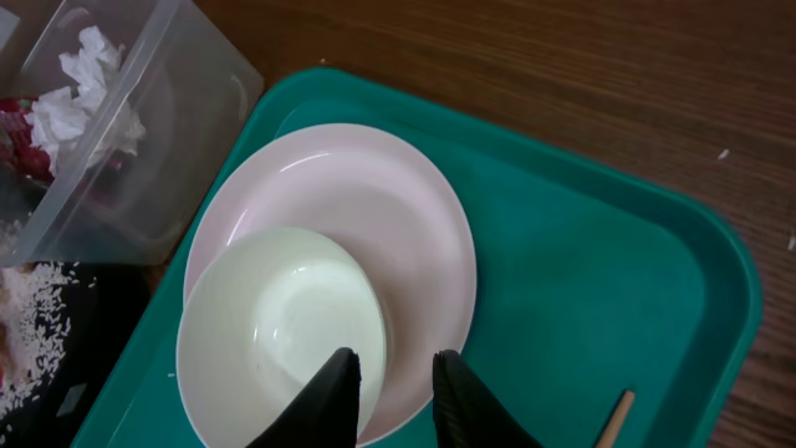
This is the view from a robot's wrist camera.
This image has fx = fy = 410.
1. Looking at the gripper, is the round white plate at (x=338, y=181) off to its left or its right?
left
2. Please report the distance between the fingertips and the red wrapper.
37 centimetres
3. What forward distance along the gripper's axis separates the fingertips from the round white plate at (x=338, y=181)?
17 centimetres
